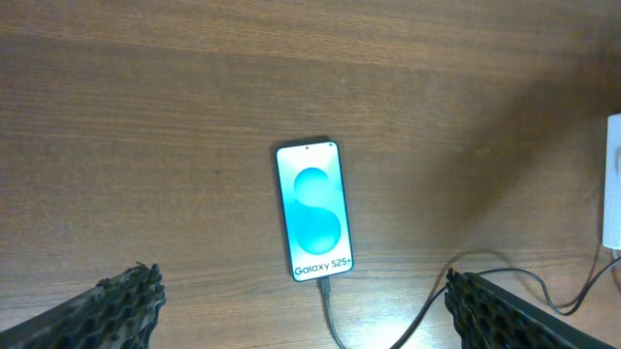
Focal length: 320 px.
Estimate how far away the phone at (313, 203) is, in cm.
37.5
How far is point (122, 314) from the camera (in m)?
0.078
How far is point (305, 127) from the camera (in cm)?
37.1
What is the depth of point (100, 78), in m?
0.320
